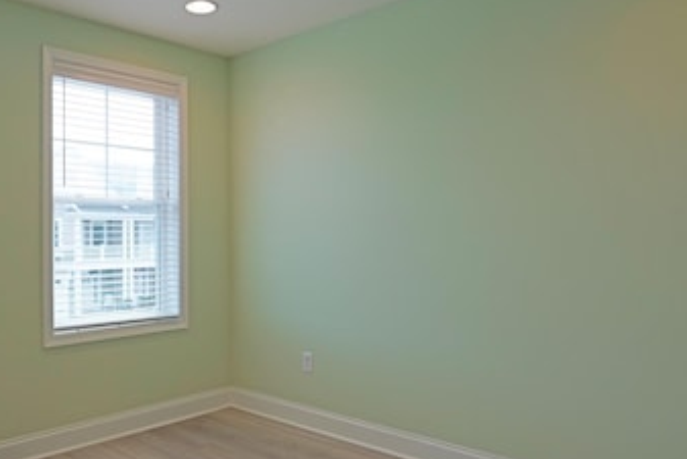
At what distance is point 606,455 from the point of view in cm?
286

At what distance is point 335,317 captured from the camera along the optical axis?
149 inches

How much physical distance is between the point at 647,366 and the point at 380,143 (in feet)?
5.56

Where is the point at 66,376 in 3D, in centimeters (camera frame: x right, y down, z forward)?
(-163, 86, 327)

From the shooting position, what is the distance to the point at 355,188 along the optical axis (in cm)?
367

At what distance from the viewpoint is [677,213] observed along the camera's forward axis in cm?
271

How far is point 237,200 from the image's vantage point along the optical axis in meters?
4.30

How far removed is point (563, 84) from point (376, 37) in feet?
3.65

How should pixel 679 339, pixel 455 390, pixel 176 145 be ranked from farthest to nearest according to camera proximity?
pixel 176 145, pixel 455 390, pixel 679 339

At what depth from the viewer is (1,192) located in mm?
2960

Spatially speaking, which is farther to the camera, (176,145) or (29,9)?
(176,145)

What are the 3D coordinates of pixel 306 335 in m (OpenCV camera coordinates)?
(-0.26, 0.69, 3.91)

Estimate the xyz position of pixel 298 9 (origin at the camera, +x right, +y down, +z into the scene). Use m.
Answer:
(-0.28, -1.29, 3.50)

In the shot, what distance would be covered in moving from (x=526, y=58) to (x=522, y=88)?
14 centimetres

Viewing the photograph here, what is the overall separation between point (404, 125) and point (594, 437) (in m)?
1.78

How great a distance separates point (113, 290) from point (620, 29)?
9.87ft

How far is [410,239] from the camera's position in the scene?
11.3ft

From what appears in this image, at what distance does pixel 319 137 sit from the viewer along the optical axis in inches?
151

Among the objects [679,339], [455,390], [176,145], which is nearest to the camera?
[679,339]

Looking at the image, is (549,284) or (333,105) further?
(333,105)

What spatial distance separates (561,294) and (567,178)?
53cm

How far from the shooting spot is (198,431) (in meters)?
3.69

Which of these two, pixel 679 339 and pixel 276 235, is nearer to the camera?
pixel 679 339
